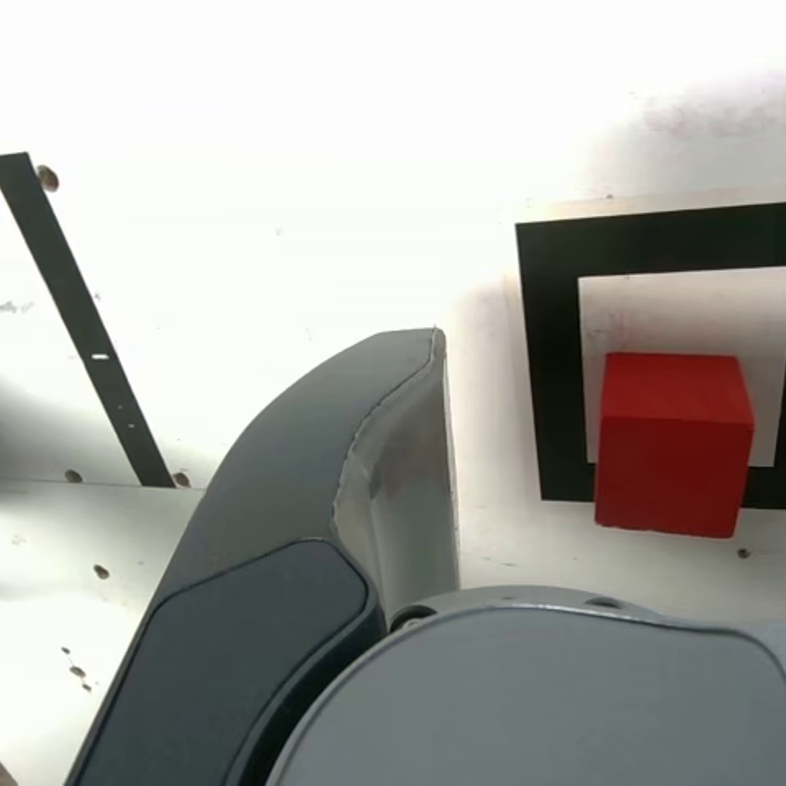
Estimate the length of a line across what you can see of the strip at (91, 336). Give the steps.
Physical span ≈ 14.9 cm
Edges: (7, 156), (162, 487)
Apparent span = sqrt((162 - 7)^2 + (487 - 156)^2) = 365 px
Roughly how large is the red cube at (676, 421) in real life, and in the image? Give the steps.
Physical span ≈ 5.4 cm
Edges: (668, 530), (681, 355)
Apparent span = sqrt((681 - 668)^2 + (530 - 355)^2) = 175 px
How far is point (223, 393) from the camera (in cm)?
25.9
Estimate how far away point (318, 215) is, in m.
0.210
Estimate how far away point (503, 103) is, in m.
0.179
